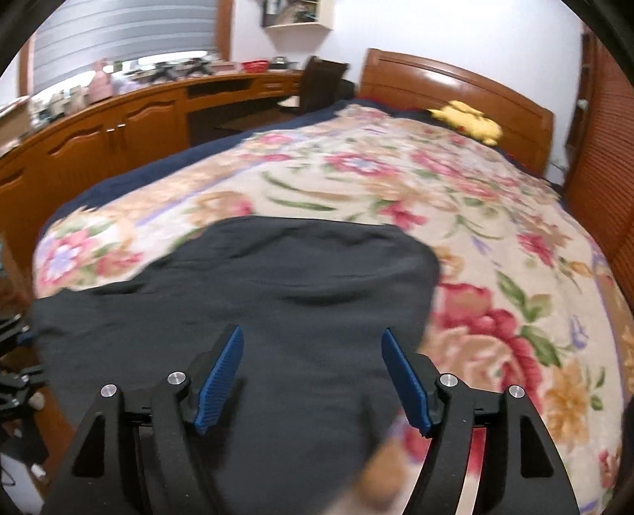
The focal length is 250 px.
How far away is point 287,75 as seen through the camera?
1479mm

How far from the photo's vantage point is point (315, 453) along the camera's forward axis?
4.04 inches

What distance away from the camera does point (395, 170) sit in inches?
25.95

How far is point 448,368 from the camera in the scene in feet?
0.756

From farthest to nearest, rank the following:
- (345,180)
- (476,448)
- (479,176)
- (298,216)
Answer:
(479,176)
(345,180)
(298,216)
(476,448)

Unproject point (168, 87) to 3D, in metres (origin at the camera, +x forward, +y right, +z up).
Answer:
(0.823, -0.685, 0.803)

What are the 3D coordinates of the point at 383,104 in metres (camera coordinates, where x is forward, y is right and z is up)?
(1.425, 0.447, 1.031)

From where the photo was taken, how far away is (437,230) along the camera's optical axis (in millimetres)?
443

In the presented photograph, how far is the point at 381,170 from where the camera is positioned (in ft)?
2.109

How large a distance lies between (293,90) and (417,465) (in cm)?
208.0

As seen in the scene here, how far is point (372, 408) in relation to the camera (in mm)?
130

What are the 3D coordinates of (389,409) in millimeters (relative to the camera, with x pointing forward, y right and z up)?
(131, 45, -93)

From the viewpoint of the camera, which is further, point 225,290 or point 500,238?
point 500,238

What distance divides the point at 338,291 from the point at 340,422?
0.329 ft

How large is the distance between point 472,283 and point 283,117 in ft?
4.654

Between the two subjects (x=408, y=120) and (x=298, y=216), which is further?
(x=408, y=120)

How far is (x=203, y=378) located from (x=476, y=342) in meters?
0.309

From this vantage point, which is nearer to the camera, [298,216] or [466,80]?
[298,216]

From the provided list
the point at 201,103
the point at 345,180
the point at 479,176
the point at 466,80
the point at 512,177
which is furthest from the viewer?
the point at 466,80

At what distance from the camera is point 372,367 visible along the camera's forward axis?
15.3cm

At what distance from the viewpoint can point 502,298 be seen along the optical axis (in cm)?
31.8

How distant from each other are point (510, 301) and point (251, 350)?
1.277ft
